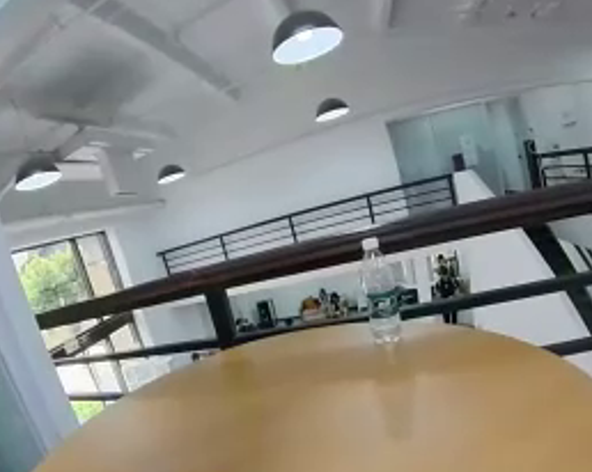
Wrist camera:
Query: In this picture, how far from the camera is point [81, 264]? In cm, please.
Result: Close to 496.8 cm.
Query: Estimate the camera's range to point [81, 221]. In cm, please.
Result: 463.4 cm, roughly.
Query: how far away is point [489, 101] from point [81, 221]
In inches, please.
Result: Around 267.5 in, point to point.
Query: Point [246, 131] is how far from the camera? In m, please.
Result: Estimated at 5.828 m.
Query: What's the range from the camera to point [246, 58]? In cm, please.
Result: I'd say 493.6 cm.
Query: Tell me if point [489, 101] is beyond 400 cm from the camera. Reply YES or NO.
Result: YES
